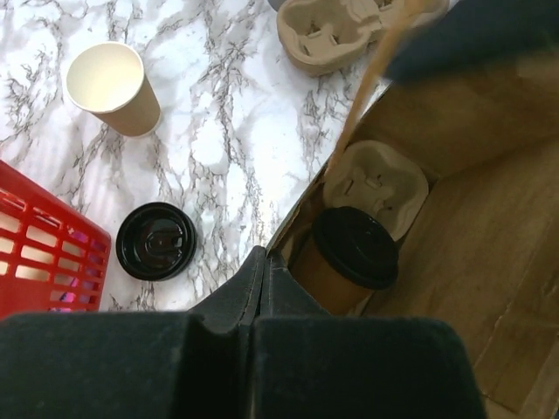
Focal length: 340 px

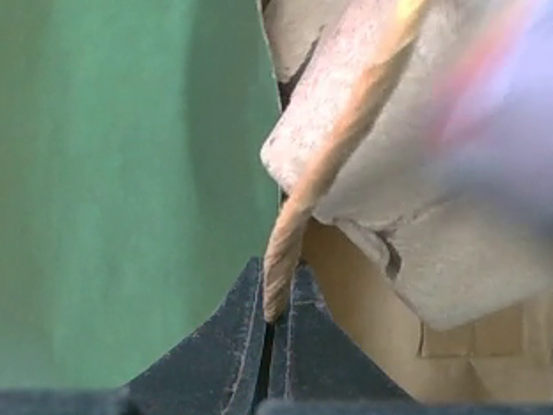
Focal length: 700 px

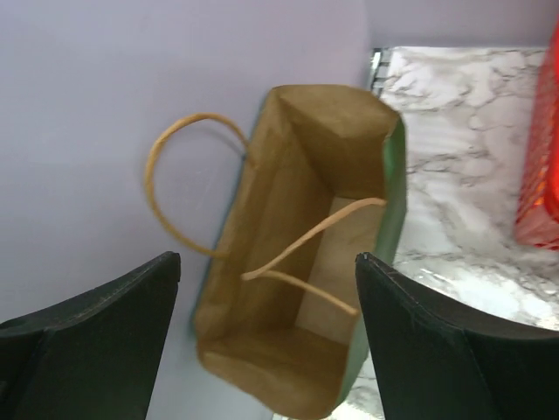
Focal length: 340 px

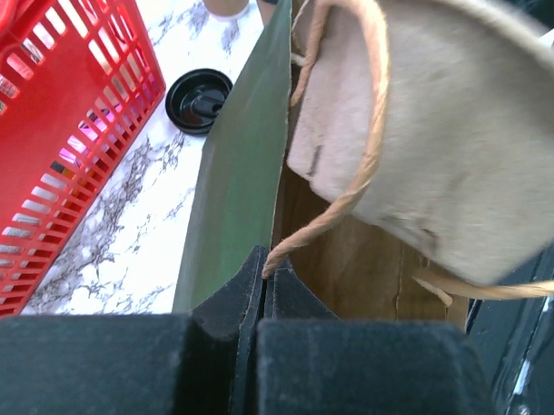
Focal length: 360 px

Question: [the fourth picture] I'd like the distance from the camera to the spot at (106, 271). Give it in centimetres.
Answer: 43.0 cm.

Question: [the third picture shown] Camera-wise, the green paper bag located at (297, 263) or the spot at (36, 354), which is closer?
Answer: The spot at (36, 354).

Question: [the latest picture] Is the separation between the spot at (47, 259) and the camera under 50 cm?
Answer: Yes.

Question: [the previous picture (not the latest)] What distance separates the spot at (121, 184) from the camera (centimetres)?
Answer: 17.9 cm.

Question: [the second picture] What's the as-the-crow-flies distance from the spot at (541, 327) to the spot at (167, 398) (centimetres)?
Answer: 16.5 cm.

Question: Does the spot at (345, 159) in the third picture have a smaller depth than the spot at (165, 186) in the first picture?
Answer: Yes.

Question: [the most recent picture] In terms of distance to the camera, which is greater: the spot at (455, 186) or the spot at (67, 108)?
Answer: The spot at (67, 108).

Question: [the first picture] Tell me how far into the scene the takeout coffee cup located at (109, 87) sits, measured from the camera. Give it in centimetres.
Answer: 37.5 cm.

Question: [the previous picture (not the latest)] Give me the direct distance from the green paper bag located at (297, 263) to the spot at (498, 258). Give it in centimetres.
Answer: 25.8 cm.

